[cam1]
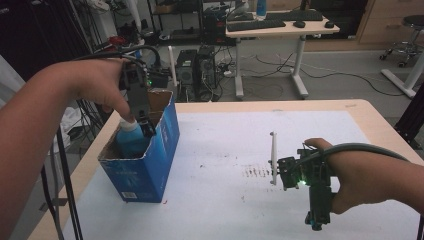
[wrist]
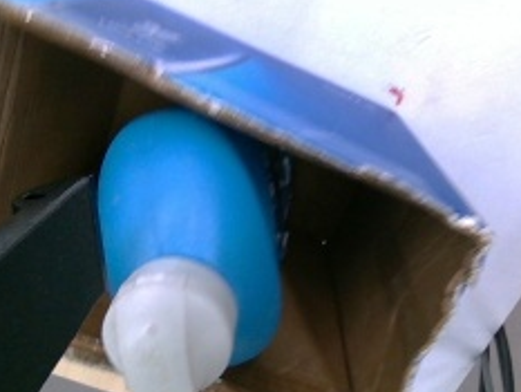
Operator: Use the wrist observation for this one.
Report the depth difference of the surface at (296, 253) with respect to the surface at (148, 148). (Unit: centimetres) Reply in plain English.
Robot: By about 15.2 centimetres.
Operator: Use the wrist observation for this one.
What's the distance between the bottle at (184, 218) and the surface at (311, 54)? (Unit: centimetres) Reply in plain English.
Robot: Just about 18.0 centimetres.
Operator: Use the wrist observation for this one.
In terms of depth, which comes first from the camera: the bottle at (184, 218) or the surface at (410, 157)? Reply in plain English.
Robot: Looks like the bottle at (184, 218).
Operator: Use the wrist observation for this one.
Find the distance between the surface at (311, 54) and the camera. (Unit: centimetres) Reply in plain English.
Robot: 28.1 centimetres, roughly.
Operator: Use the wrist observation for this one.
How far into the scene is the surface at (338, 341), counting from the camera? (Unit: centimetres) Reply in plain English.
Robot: Close to 22.6 centimetres.
